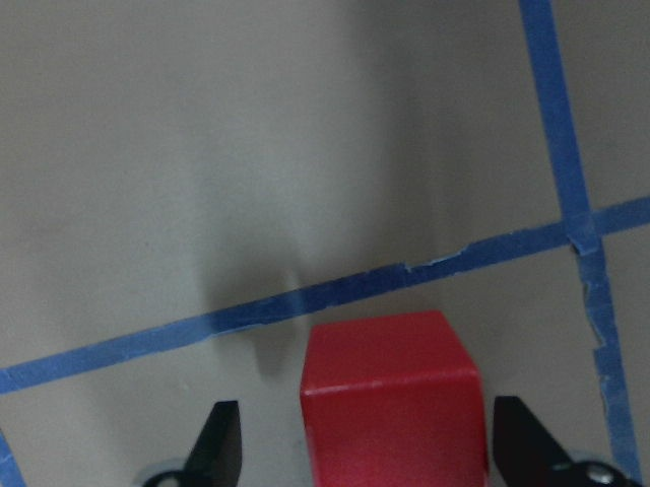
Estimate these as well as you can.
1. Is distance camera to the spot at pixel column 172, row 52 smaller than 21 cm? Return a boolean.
True
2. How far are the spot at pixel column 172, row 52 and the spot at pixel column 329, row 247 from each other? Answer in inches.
Approximately 3.4 in.
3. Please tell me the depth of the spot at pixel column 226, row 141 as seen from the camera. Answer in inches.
It's roughly 6.5 in from the lens.
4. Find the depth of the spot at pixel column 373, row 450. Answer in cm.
12.8 cm, roughly.
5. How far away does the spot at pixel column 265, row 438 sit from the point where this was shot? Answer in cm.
Estimated at 18.6 cm.
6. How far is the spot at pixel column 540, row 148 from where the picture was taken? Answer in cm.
The depth is 16.1 cm.
